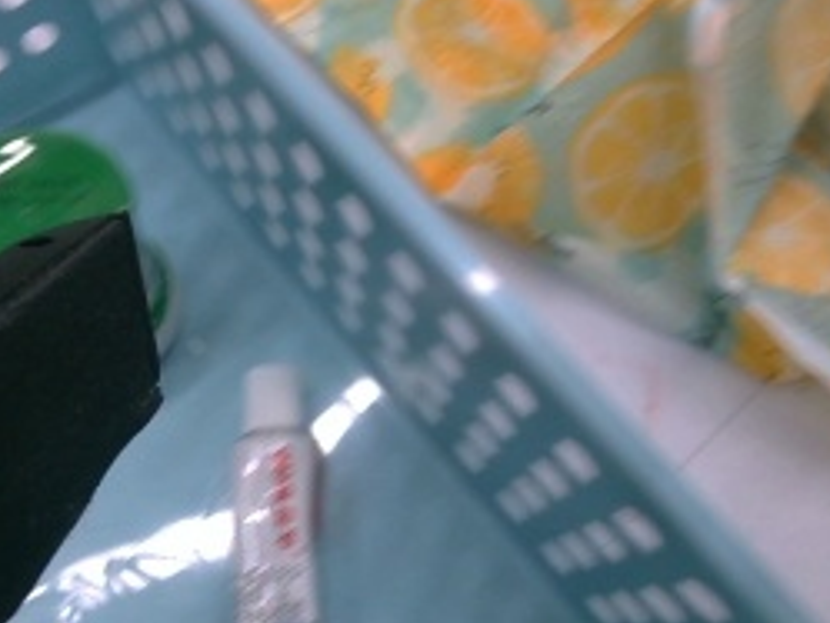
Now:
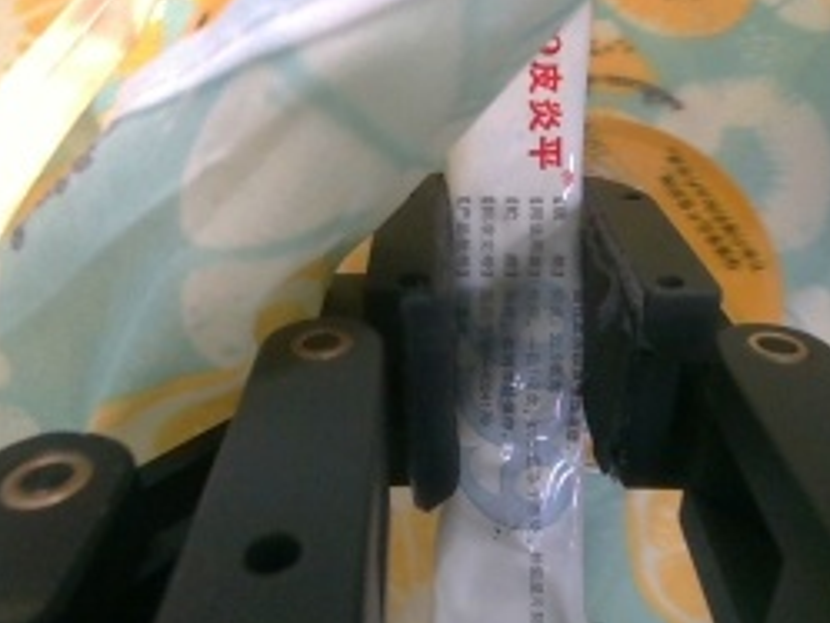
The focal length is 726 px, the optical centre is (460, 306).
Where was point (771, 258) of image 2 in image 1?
out of view
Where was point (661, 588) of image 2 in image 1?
out of view
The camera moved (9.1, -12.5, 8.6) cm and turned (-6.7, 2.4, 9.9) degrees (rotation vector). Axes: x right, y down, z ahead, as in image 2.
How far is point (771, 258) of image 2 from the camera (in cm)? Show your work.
Same point in image 1: out of view, so can't triangulate
Estimated depth ≈ 14.2 cm
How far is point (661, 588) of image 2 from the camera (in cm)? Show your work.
Same point in image 1: out of view, so can't triangulate
Estimated depth ≈ 14.4 cm
